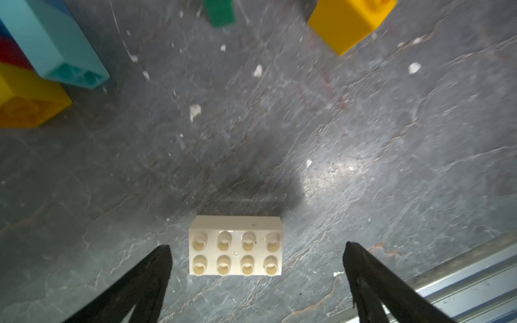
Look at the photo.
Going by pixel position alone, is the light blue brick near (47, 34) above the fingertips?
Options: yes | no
yes

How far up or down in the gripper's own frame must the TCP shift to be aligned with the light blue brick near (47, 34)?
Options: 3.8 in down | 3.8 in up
3.8 in up

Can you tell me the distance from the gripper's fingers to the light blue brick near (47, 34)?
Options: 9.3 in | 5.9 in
5.9 in

